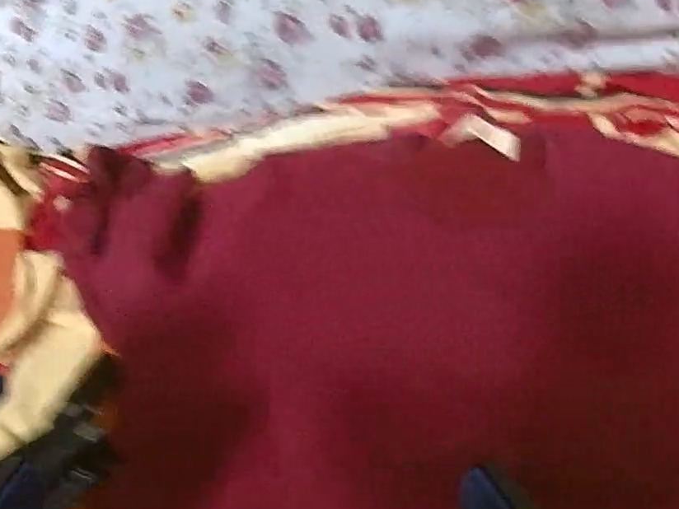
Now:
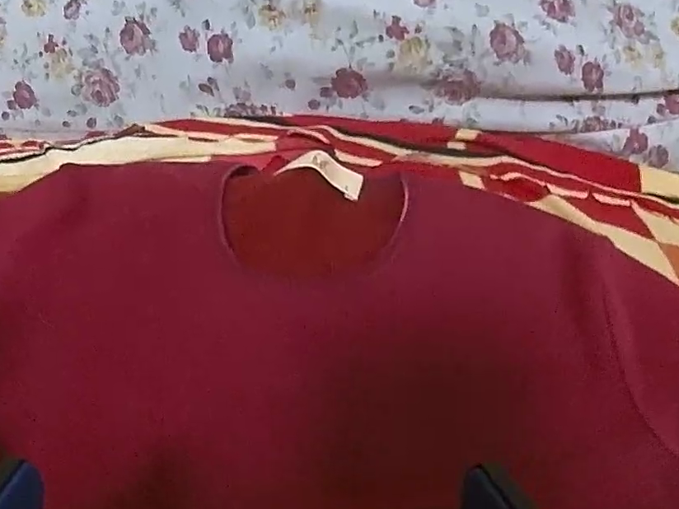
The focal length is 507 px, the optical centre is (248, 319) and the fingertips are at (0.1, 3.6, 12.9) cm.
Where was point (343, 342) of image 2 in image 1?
[516, 281]
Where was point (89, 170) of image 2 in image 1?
[287, 155]
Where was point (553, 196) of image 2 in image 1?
[671, 131]
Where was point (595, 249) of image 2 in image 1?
out of view
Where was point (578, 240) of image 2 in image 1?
out of view
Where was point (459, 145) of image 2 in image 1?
[589, 90]
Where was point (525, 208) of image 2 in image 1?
[647, 149]
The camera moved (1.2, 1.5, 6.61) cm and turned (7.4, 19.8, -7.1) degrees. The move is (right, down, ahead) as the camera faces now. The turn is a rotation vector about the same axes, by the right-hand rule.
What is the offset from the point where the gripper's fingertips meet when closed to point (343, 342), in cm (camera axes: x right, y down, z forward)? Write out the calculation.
Match in image 1: (516, 281)
Lens distortion: too large to triangulate
Depth ≈ 19.7 cm
Right of the camera = (x - centre x) × depth / focal length = (343 - 248) × 19.7 / 507 = 3.7 cm
Down from the camera = (y - centre y) × depth / focal length = (342 - 319) × 19.7 / 507 = 0.9 cm
Offset = (right, down, depth) - fingertips = (3.7, 0.9, 19.7) - (0.1, 3.6, 12.9) = (3.6, -2.7, 6.8) cm
Between the fingers? no
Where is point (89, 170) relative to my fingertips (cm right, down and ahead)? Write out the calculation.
Match in image 1: (287, 155)
Lens distortion: noticeable, but triangulation still works here
Without the rotation = (287, 155) rotated by (-7.4, -19.8, 7.1) degrees = (126, 217)
Disparity in y = 217 - 170 = 47 px
Pixels from centre = 217 - 319 = -102 px
Depth = (focal length × move down - pixels from centre × move ahead) / disparity = (507 × 1.5 - (-102) × 6.61) / 47 = (760.5 - (-674.22)) / 47 = 1434.72 / 47 = 30.5 cm
Right of the camera ≈ -10.2 cm
Down from the camera ≈ -9.6 cm
Offset = (right, down, depth) - fingertips = (-10.2, -9.6, 30.5) - (0.1, 3.6, 12.9) = (-10.3, -13.2, 17.6) cm
Between the fingers? no
